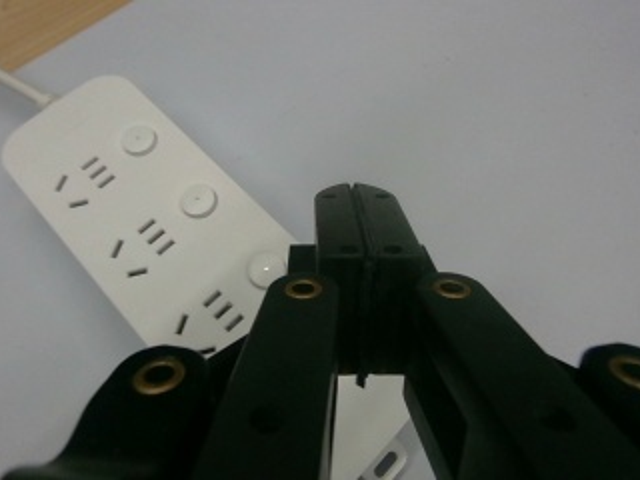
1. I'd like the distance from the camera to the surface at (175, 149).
around 19.1 cm
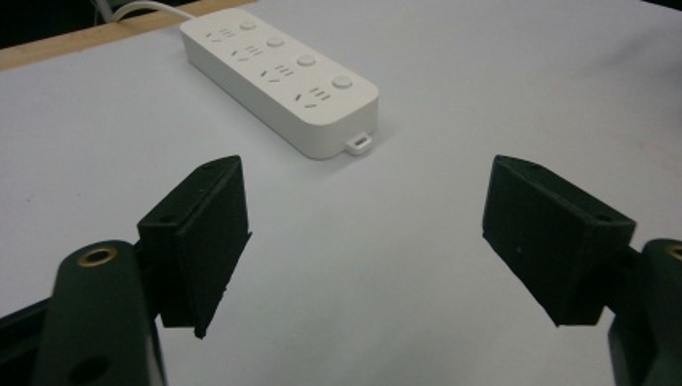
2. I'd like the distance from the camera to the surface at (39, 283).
around 18.6 cm
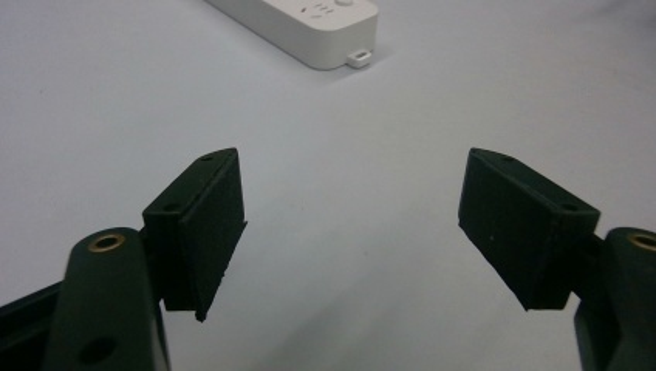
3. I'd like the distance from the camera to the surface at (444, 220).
around 17.2 cm
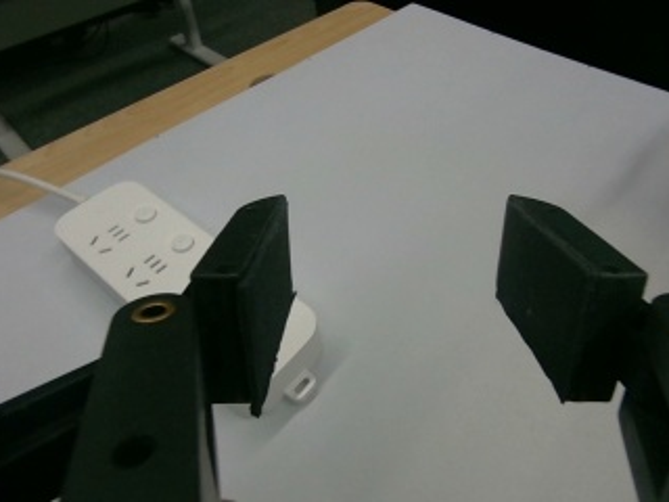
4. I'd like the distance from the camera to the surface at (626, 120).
around 43.1 cm
